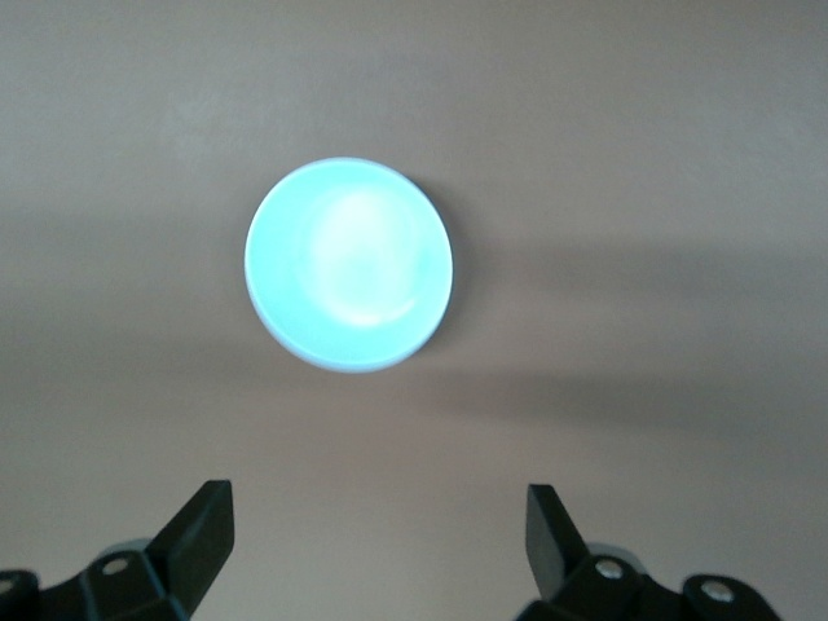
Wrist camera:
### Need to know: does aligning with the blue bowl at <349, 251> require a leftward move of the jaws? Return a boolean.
True

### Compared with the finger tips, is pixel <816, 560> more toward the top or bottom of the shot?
Bottom

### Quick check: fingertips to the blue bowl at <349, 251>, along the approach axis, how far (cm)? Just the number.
16.7

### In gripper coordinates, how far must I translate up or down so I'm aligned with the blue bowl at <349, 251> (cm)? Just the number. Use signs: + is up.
8.0

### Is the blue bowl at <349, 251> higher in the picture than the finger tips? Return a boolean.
True

